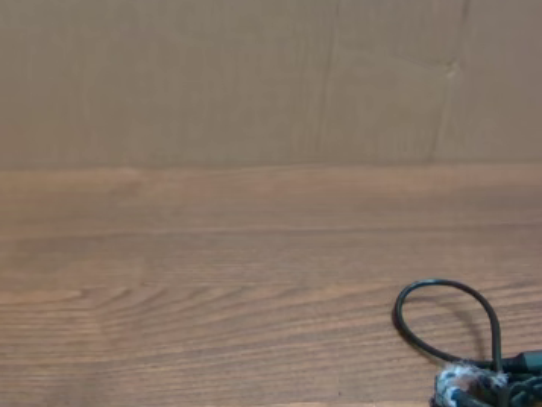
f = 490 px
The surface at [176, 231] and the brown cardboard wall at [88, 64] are 9 in apart.
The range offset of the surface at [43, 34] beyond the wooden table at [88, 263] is 4 in.
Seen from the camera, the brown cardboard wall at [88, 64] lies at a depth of 21 in.
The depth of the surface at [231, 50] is 22 in.
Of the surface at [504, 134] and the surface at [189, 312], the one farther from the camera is the surface at [504, 134].
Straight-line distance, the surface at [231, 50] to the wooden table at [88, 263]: 12 in.
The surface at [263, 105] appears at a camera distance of 24 in.
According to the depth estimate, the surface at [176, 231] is 19 in from the camera.
